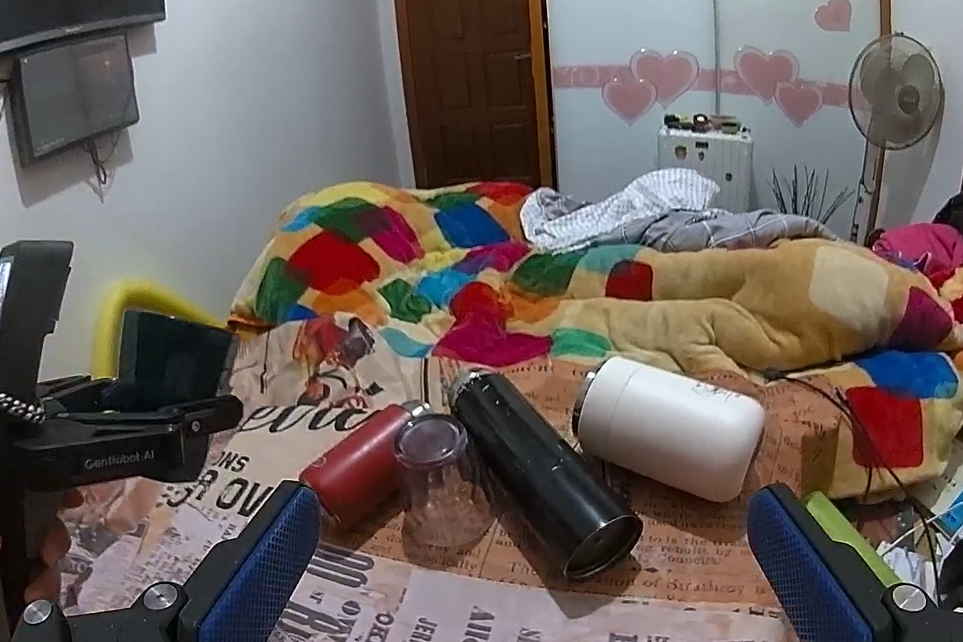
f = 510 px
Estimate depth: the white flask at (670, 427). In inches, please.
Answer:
13.9
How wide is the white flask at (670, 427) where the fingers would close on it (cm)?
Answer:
8.0
